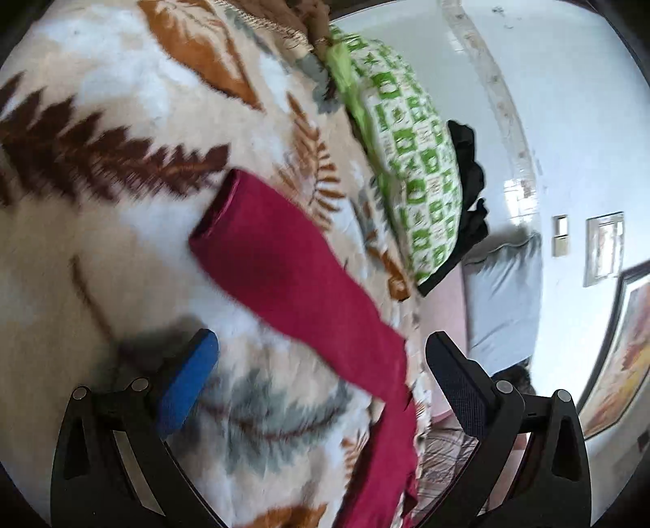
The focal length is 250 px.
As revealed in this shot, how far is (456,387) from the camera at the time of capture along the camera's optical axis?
0.080m

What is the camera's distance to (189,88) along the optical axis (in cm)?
10.9

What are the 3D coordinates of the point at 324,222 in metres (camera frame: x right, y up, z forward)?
(0.004, 0.046, 0.263)

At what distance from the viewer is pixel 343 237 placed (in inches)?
11.88

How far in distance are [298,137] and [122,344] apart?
0.239 meters

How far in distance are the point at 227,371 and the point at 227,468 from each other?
57mm

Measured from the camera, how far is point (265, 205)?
0.152m

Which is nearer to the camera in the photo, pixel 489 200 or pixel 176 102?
pixel 176 102

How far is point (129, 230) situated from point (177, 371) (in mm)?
60

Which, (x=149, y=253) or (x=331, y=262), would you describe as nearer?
(x=149, y=253)

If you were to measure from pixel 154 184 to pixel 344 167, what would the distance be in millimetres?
286

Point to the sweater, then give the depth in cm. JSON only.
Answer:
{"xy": [293, 276], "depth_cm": 16.5}

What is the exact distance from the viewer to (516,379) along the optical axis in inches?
32.85

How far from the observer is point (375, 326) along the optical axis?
295 millimetres

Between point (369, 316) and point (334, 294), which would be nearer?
point (334, 294)

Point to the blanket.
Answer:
[122,122]

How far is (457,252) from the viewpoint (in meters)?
0.640

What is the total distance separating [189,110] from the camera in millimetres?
111

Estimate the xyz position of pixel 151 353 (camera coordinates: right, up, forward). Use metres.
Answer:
(-0.071, -0.037, 0.083)
